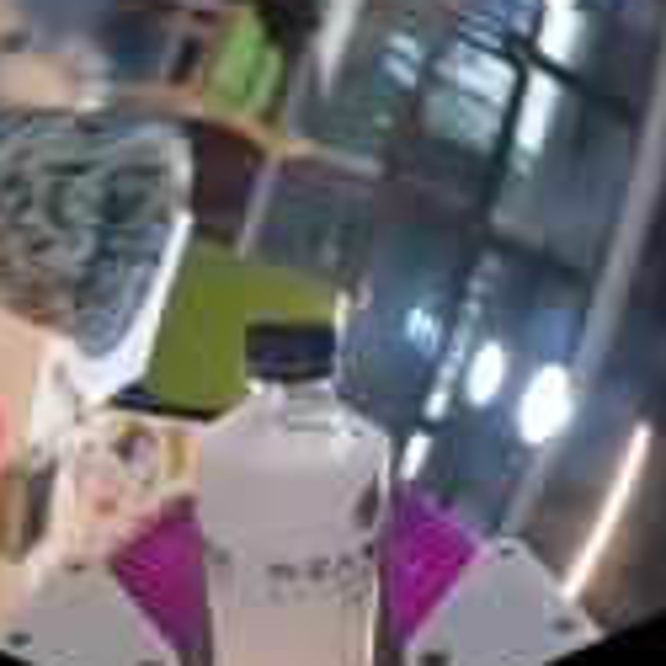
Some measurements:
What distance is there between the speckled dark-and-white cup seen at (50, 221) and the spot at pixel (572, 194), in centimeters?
345.5 cm

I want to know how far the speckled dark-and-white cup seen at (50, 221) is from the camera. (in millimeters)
124 mm

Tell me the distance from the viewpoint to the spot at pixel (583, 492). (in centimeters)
275.7 cm

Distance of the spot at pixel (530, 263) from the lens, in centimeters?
300.0 cm

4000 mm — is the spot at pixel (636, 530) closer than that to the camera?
yes

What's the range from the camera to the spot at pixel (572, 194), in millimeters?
2908 mm

